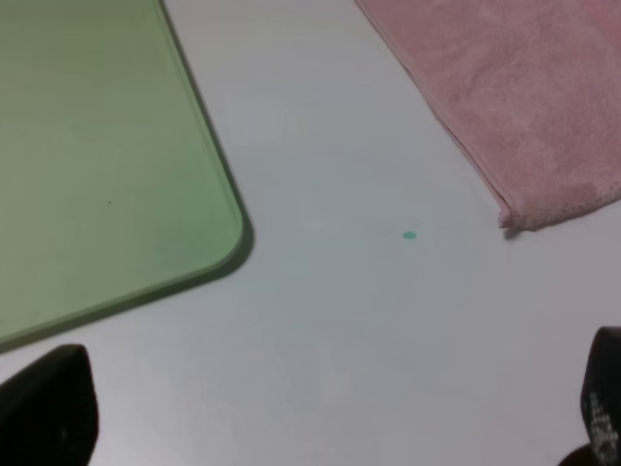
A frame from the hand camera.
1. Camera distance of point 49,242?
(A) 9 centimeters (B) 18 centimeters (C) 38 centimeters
(C)
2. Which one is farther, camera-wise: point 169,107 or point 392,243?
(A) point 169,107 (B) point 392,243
(A)
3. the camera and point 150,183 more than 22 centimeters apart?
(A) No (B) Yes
(B)
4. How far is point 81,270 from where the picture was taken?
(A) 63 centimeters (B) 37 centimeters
(B)
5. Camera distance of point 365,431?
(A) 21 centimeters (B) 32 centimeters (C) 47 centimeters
(B)
